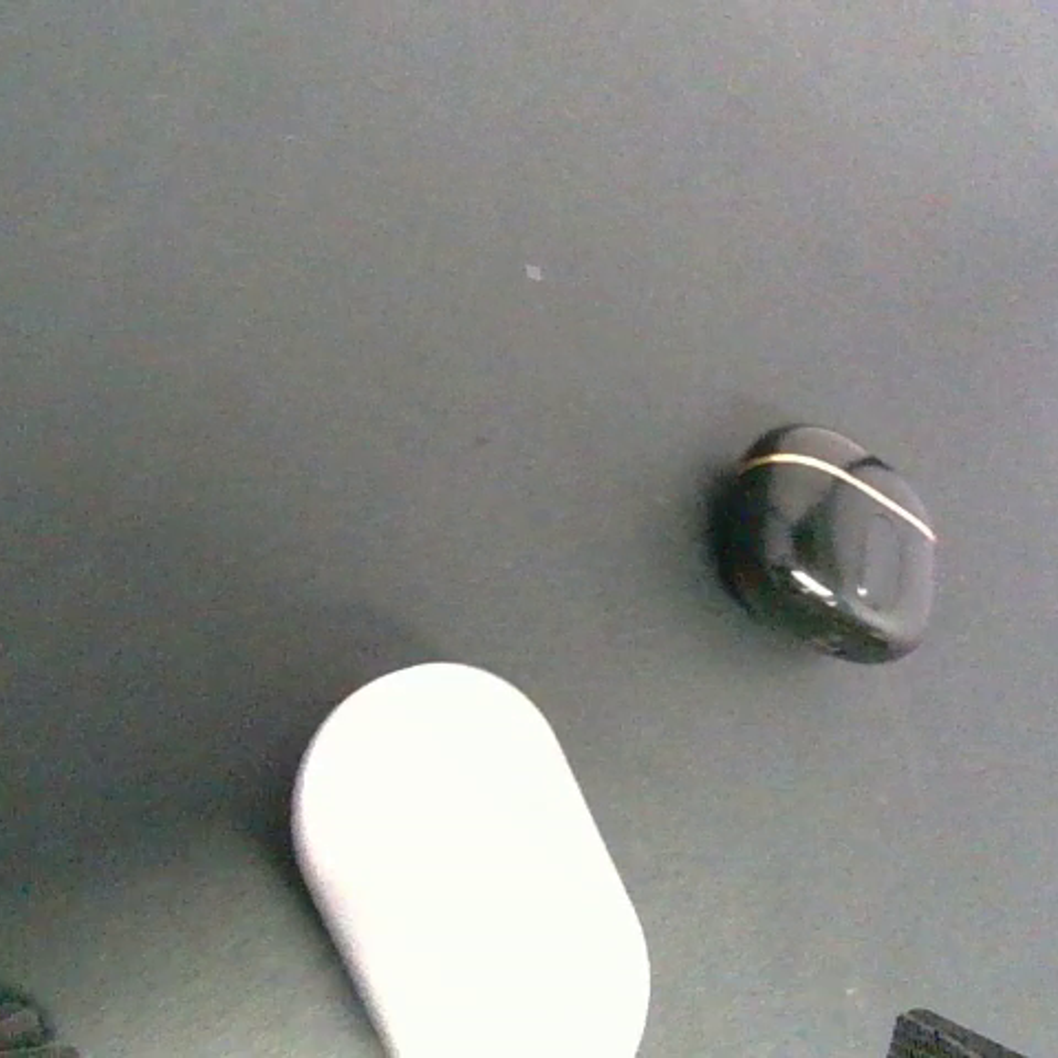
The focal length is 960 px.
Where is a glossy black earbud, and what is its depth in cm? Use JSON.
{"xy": [825, 527], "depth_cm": 18.4}
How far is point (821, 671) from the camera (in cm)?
20.3
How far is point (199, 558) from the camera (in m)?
0.13
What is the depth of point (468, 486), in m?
0.16
